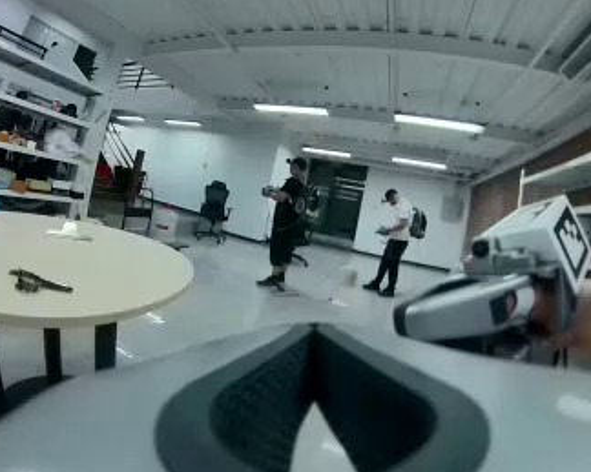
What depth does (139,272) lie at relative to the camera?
810 mm

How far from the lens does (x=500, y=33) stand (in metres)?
1.683

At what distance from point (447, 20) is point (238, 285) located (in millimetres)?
3524

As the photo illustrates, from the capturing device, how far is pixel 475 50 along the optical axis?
1872 mm

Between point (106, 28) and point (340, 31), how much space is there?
2.817 metres

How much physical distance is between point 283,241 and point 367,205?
2480mm

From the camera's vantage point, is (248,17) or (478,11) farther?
(248,17)

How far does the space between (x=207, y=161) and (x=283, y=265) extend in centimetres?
306.7

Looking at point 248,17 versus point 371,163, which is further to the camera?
point 371,163

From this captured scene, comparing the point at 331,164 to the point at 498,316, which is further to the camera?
the point at 331,164

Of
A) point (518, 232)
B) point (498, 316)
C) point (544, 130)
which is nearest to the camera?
point (498, 316)

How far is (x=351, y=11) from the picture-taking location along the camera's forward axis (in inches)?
76.56

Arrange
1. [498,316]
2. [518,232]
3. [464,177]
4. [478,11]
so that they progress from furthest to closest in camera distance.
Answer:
[464,177] > [478,11] > [518,232] > [498,316]

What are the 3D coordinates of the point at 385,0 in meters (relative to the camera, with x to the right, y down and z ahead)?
(0.760, -1.932, 1.713)

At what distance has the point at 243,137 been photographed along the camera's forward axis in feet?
16.972

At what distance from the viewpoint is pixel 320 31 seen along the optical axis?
2.312 m

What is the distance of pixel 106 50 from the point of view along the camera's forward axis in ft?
8.788

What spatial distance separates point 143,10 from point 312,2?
6.345 ft

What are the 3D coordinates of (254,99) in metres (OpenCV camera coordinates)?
(-0.742, -2.397, 4.435)

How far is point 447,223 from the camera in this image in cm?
505.8

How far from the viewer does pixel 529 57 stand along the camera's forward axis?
174.3 cm

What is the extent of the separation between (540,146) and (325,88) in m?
3.442

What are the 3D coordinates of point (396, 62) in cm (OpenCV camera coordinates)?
(114.3, -190.8, 257.6)
